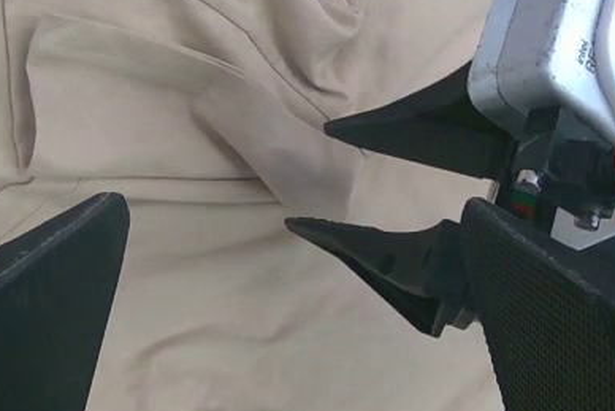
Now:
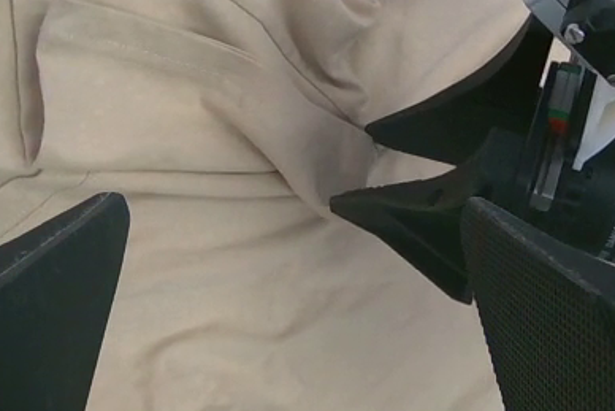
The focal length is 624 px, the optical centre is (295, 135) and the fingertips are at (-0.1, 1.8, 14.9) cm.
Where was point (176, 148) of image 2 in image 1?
[164, 155]
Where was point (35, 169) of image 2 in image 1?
[28, 176]
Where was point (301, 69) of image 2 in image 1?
[287, 77]
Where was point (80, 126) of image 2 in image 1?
[70, 135]
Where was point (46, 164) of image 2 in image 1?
[39, 171]
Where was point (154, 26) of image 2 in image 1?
[142, 38]
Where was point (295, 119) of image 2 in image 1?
[280, 128]
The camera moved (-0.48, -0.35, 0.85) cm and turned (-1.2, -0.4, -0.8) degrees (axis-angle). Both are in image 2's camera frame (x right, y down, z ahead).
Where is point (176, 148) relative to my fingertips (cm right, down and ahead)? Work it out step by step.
In image 1: (164, 155)
Lens distortion: small
With the camera's turn undone = (164, 155) rotated by (1.2, 0.4, 0.8) degrees = (168, 140)
Disparity in x = 168 − 176 = -8 px, too small to triangulate
Depth ≈ 29.9 cm
Right of the camera = (x − centre x) × depth ÷ focal length = (176 − 295) × 29.9 ÷ 624 = -5.7 cm
Down from the camera = (y − centre y) × depth ÷ focal length = (148 − 135) × 29.9 ÷ 624 = 0.6 cm
From the fingertips = (right, down, depth) − fingertips = (-5.7, 0.6, 29.9) − (-0.1, 1.8, 14.9) = (-5.6, -1.2, 15.0) cm
Would the fingertips close on that exact spot? no
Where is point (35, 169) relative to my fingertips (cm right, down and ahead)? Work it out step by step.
In image 1: (28, 176)
Lens distortion: small, but the shift is too small to rely on once the turn is undone
Depth ≈ 26.6 cm
Right of the camera = (x − centre x) × depth ÷ focal length = (35 − 295) × 26.6 ÷ 624 = -11.1 cm
Down from the camera = (y − centre y) × depth ÷ focal length = (169 − 135) × 26.6 ÷ 624 = 1.4 cm
From the fingertips = (right, down, depth) − fingertips = (-11.1, 1.4, 26.6) − (-0.1, 1.8, 14.9) = (-11.0, -0.4, 11.7) cm
Would the fingertips close on that exact spot? no
